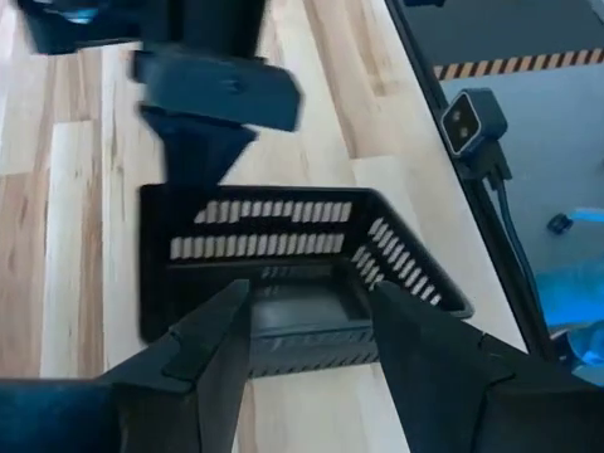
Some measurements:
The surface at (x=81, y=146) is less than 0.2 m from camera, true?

No

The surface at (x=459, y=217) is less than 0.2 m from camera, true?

No

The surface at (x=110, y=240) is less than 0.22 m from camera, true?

No

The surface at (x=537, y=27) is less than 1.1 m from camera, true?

No

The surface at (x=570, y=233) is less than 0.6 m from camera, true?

No

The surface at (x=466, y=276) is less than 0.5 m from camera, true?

Yes

